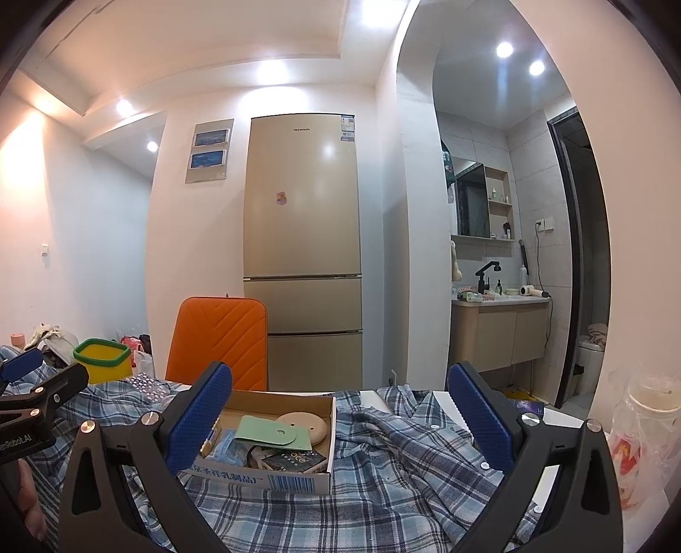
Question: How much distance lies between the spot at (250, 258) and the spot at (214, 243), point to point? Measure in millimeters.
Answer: 643 mm

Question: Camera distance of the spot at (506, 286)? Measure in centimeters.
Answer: 171.5 cm

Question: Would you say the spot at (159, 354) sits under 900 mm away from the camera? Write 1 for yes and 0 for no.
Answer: 0

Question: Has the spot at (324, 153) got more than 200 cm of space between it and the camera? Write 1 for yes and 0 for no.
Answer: 0

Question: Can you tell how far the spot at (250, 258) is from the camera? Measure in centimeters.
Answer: 107.1 cm

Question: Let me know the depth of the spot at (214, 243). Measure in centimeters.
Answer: 152.9 cm

